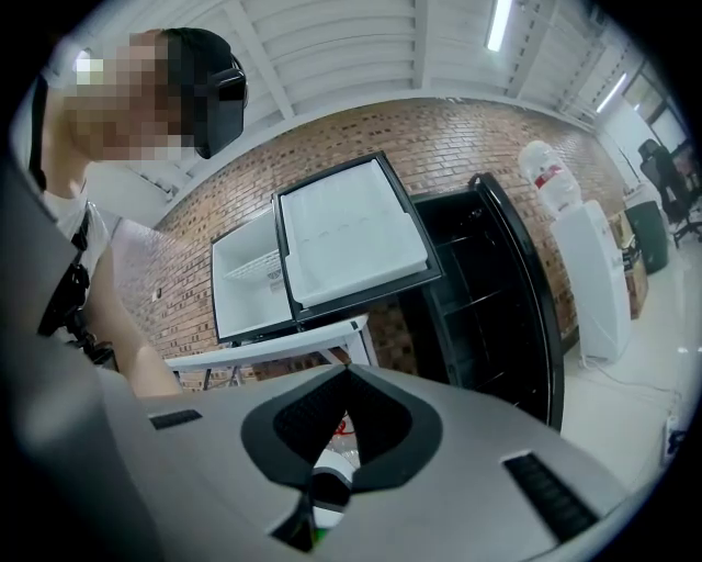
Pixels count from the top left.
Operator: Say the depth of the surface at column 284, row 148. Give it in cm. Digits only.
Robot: 109.8
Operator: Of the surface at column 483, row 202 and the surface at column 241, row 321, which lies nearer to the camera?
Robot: surface at column 483, row 202
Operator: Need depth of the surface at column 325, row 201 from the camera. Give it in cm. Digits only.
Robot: 46.3
